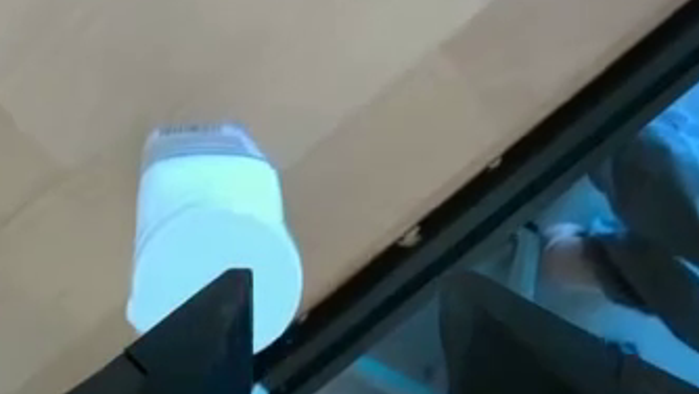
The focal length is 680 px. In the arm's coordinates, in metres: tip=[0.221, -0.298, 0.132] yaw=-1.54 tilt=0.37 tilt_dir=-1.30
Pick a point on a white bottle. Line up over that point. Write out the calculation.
White bottle: at (208, 229)
Going straight down, the gripper lands at: (247, 218)
Offset right in the picture ≈ -0.008 m
Offset up in the picture ≈ -0.003 m
Picture right, in the arm's axes = (cos(yaw), sin(yaw)) = (cos(-1.54), sin(-1.54)) = (0.031, -1.000)
Picture up, in the arm's axes = (-sin(yaw), cos(yaw)) = (1.000, 0.031)
Move = offset right · picture right + offset up · picture up = -0.008 · (0.031, -1.000) + (-0.003) · (1.000, 0.031) = (-0.003, 0.008) m
Goal = tip + move = (0.221, -0.298) + (-0.003, 0.008) = (0.218, -0.290) m
Length of the move = √((-0.003)² + 0.008²) = 0.009 m
Lined up already (within 0.02 m)? 0.009 < 0.02, so yes
